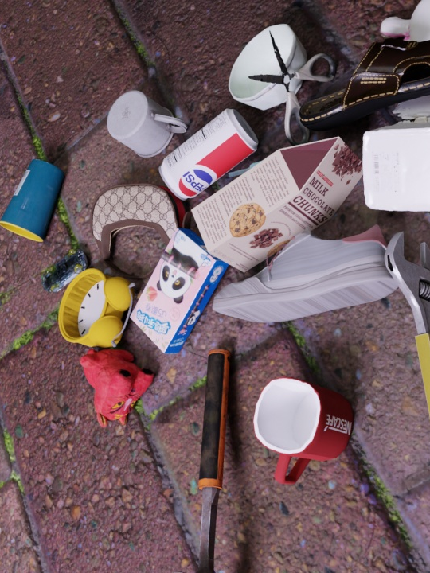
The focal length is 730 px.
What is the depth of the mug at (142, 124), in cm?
111.0
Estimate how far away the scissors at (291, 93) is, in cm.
94.2
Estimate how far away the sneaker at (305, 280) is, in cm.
88.8
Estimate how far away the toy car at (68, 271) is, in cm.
115.8
